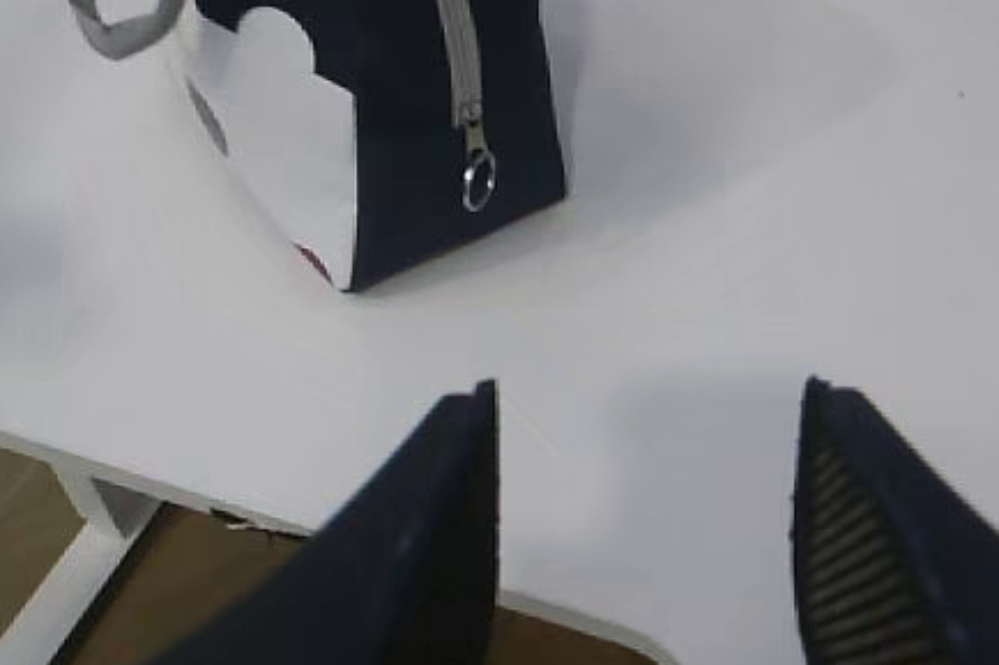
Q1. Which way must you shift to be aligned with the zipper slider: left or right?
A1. Left.

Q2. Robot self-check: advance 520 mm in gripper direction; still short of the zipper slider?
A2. No.

